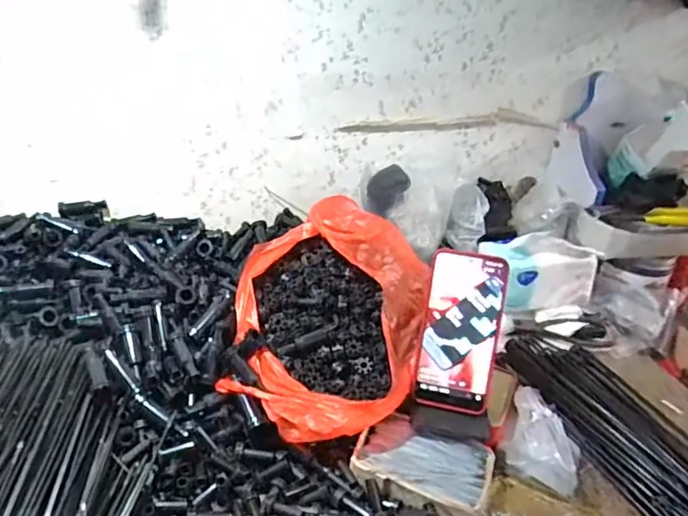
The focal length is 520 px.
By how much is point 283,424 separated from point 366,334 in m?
0.148

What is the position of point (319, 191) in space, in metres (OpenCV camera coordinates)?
(-0.042, -0.112, 0.869)

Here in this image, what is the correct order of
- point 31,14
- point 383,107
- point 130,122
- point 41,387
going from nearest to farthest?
point 41,387 < point 31,14 < point 130,122 < point 383,107

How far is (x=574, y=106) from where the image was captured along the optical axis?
3.029 feet

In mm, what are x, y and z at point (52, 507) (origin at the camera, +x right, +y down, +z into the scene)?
(-244, 209, 418)

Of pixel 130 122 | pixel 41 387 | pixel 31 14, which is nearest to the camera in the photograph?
pixel 41 387

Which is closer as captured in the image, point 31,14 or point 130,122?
point 31,14

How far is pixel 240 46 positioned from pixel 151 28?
12.1 centimetres

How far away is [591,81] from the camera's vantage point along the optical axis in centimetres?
90.7

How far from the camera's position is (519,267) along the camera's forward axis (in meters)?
0.769

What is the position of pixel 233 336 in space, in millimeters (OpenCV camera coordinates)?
(-124, 89, 578)

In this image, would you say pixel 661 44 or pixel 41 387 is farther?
pixel 661 44

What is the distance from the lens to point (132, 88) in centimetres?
71.1

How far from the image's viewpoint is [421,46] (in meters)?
0.791

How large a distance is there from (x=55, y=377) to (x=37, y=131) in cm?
38.2

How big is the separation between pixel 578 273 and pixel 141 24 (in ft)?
2.323

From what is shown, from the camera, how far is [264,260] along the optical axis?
0.627 metres

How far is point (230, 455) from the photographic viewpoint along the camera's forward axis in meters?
0.510

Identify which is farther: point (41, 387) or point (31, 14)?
point (31, 14)

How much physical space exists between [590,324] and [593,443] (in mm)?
260

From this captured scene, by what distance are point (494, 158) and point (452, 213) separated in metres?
0.171

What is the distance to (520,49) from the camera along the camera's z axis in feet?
2.763

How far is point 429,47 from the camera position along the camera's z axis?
0.798 metres
